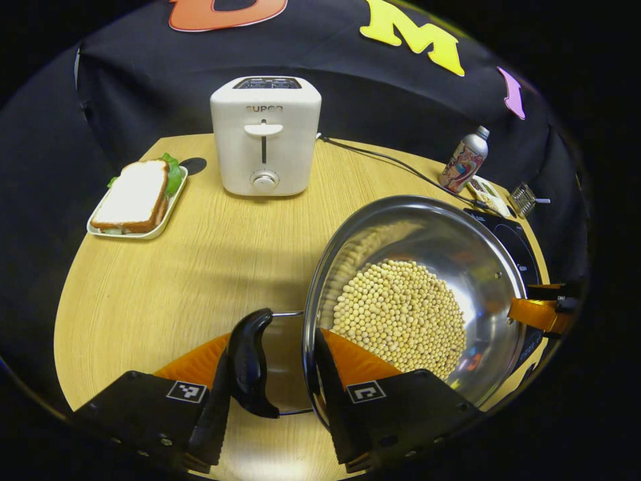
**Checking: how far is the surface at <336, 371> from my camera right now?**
8.6 cm

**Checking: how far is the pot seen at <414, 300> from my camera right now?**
21.2 cm

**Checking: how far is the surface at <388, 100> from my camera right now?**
40.6 cm

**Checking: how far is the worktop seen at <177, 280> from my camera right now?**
17.9 cm

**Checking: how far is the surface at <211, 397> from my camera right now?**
5.5 cm

